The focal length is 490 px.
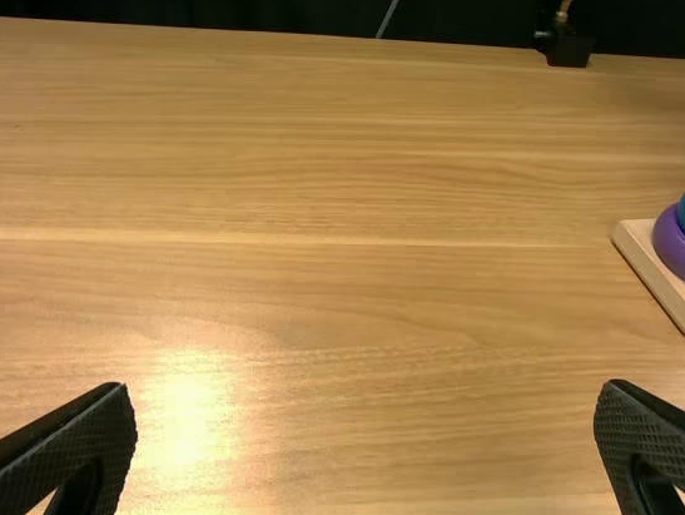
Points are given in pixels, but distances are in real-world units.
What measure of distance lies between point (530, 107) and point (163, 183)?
1.128 ft

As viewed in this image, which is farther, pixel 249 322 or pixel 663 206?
pixel 663 206

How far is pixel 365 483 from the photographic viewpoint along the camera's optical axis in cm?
20.7

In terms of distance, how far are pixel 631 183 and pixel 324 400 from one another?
1.014 ft

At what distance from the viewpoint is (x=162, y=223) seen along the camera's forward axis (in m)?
0.32

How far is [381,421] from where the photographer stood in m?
0.23

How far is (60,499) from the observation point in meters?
0.07

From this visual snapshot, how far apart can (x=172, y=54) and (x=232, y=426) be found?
419mm

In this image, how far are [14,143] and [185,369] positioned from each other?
257mm

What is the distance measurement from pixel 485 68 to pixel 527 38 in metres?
0.11

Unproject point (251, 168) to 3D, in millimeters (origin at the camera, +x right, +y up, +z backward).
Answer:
(-68, 66, -366)

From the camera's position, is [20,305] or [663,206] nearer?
[20,305]

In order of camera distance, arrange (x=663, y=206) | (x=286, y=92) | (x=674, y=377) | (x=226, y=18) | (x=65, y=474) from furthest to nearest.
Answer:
(x=226, y=18) → (x=286, y=92) → (x=663, y=206) → (x=674, y=377) → (x=65, y=474)

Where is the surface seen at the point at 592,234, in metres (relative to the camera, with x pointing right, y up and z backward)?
(0.173, 0.016, -0.332)

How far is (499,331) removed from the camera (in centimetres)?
26.8

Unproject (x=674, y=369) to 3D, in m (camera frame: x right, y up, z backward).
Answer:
(0.178, -0.060, -0.256)

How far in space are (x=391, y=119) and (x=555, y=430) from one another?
11.54 inches

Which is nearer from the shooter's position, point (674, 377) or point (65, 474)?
point (65, 474)

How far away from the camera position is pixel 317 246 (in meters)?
0.31

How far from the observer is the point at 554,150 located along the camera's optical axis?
0.41 m

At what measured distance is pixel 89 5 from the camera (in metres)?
0.56

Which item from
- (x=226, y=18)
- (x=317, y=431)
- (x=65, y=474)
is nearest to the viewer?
(x=65, y=474)

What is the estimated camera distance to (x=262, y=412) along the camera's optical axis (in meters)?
0.23
